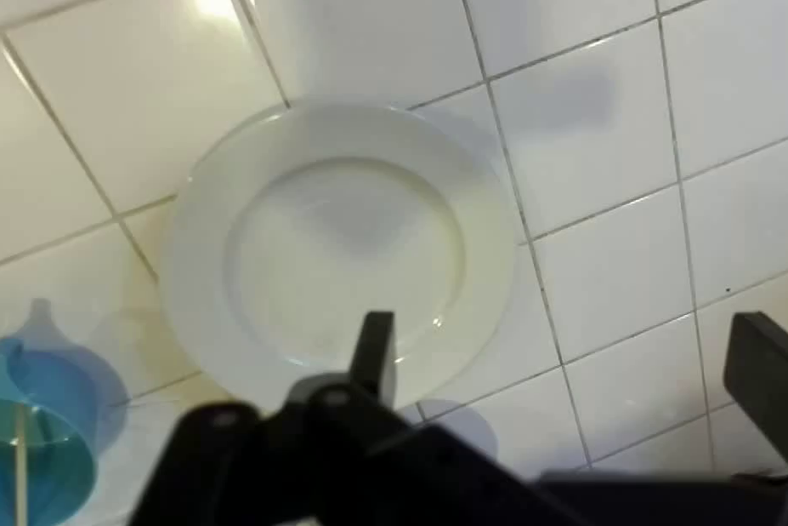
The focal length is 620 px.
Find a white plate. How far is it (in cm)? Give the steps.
Location: (341, 222)
Edge pixels: (163, 262), (513, 251)
Span in the image = sqrt((513 - 163)**2 + (262 - 251)**2) = 350 px
Physical span ~ 20.7 cm
Distance from the camera = focal length * physical span / span in the image = 620 * 20.7 / 350 = 36.7 cm
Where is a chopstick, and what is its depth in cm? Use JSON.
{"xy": [20, 494], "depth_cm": 34.8}
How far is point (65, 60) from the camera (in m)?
0.309
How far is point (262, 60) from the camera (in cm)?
33.0
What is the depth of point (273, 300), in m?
0.383
